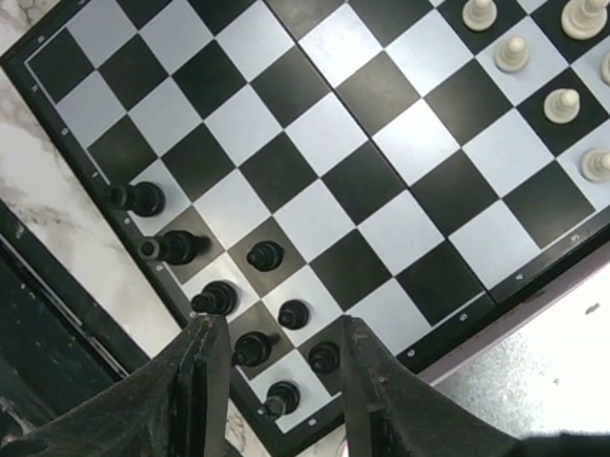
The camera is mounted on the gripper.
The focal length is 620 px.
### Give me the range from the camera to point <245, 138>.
Around 12.9 in

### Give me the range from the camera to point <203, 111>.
Around 13.1 in

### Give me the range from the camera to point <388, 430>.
Around 3.1 in

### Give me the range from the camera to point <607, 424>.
Around 11.9 in

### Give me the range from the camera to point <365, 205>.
Around 12.4 in

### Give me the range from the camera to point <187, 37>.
Around 13.2 in

